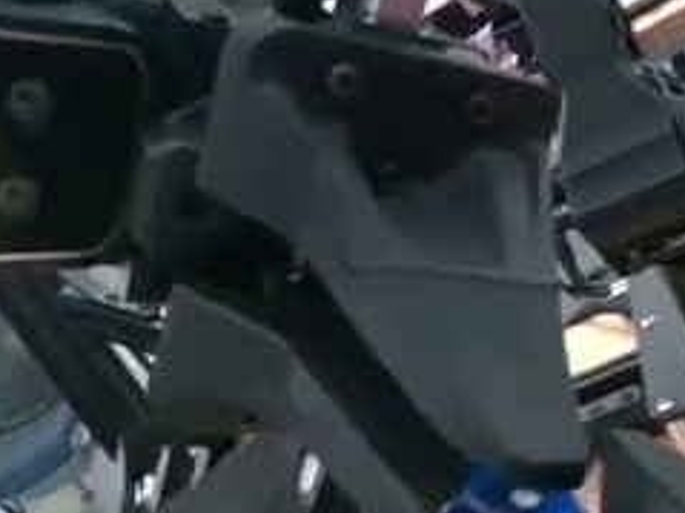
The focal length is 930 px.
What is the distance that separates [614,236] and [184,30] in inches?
13.21

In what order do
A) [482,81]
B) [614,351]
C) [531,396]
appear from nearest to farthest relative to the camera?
[531,396] → [482,81] → [614,351]

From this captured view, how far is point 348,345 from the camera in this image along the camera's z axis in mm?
143

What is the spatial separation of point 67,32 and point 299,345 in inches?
2.45

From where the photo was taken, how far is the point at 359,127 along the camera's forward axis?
0.465ft

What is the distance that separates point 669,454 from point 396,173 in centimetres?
6.4

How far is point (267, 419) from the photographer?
152mm

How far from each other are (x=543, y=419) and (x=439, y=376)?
15 mm

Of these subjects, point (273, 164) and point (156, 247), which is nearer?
point (273, 164)

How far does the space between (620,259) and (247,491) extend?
16.47 inches

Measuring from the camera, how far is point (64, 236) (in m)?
0.164

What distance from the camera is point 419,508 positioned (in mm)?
119

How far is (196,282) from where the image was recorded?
0.520ft

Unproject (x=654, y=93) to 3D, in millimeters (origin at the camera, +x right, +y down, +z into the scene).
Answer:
(144, -75, 426)

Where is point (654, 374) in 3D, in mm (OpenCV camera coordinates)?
(180, 68, 527)

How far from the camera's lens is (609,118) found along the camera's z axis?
16.94 inches

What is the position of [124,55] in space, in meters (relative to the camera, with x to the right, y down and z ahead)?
(-0.036, -0.033, 0.158)

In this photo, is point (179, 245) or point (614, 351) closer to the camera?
point (179, 245)

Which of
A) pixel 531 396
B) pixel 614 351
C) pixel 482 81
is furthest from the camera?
pixel 614 351

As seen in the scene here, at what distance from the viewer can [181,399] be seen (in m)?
0.163

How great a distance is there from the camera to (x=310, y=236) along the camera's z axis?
0.135 metres

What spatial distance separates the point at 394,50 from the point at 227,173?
3.1 centimetres

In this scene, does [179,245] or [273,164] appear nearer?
[273,164]
